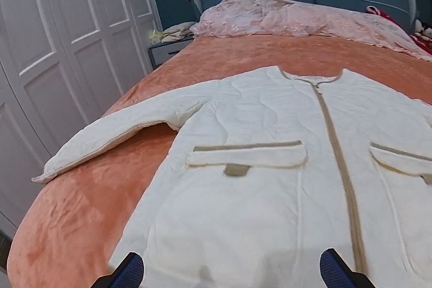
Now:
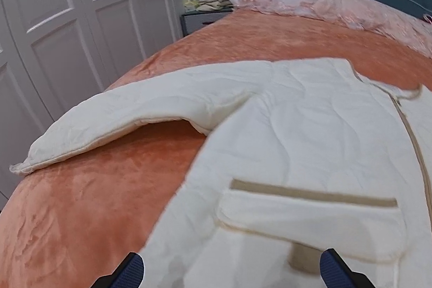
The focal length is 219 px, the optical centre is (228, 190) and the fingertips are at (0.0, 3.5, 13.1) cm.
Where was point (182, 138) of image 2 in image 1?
[163, 136]
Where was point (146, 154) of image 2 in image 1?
[142, 148]
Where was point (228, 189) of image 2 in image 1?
[192, 151]
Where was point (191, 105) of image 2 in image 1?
[167, 113]
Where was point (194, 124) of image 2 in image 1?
[170, 124]
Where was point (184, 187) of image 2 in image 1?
[168, 156]
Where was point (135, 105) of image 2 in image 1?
[130, 121]
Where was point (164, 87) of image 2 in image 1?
[148, 107]
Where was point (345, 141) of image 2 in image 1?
[265, 118]
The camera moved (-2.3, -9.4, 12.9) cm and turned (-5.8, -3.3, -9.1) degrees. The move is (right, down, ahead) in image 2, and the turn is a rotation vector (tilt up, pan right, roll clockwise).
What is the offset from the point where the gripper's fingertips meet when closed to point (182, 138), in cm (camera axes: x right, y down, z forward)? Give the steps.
In image 1: (163, 136)
Lens distortion: too large to triangulate
Depth by eye ≈ 24.9 cm
Right of the camera ≈ -5.5 cm
Down from the camera ≈ -6.1 cm
Offset = (right, down, depth) - fingertips = (-5.5, -6.1, 24.9) - (0.0, 3.5, 13.1) = (-5.5, -9.6, 11.8) cm
If I closed now, would that point be between the fingertips? no
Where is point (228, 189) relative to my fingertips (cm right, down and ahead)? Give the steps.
In image 1: (192, 151)
Lens distortion: small
Without the rotation = (192, 151) rotated by (5.8, 3.3, 9.1) degrees = (213, 124)
Shift in y = 124 - 189 = -65 px
Pixels from centre = 124 - 190 = -66 px
Depth = (focal length × move down - pixels from centre × move ahead) / shift = (219 × (-9.4) - (-66) × 12.9) / (-65) = (-2058.6 - (-851.4)) / (-65) = -1207.2 / (-65) = 18.6 cm
Right of the camera = (x - centre x) × depth / focal length = (228 - 228) × 18.6 / 219 = 0.0 cm
Down from the camera = (y - centre y) × depth / focal length = (189 - 190) × 18.6 / 219 = -0.1 cm
Offset = (right, down, depth) - fingertips = (0.0, -0.1, 18.6) - (0.0, 3.5, 13.1) = (0.0, -3.6, 5.5) cm
If I closed now, would that point be between the fingertips? no
